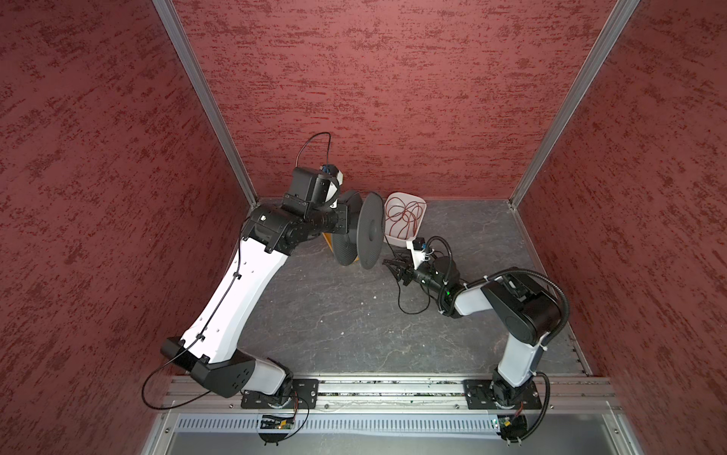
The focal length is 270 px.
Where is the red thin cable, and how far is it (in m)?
(409, 211), 1.178 m
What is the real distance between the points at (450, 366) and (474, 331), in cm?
14.0
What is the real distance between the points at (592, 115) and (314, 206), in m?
0.901
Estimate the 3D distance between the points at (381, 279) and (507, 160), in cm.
69.6
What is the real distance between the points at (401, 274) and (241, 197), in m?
0.805
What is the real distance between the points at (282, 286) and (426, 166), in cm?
72.2
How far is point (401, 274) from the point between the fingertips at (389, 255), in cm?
9.0
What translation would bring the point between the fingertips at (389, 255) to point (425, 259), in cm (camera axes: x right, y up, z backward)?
10.3, -0.2, 8.1
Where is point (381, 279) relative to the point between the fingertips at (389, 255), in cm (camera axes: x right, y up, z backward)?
-2.0, -9.8, -10.6
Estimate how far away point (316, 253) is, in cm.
105.7
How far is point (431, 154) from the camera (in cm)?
108.0
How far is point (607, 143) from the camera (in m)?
0.781
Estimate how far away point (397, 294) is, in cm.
95.3
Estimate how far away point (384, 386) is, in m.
0.780
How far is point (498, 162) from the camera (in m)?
1.110
